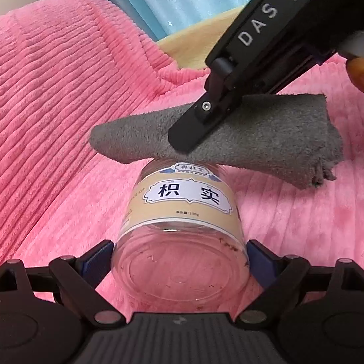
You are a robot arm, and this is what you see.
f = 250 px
more distant of the spot at (12,355) / the spot at (363,285) ... the spot at (363,285)
the spot at (191,232) camera depth ... 12 centimeters
3D distance between the spot at (234,46) and the spot at (175,321) ... 12 centimeters
the spot at (200,274) depth value ... 12 centimeters
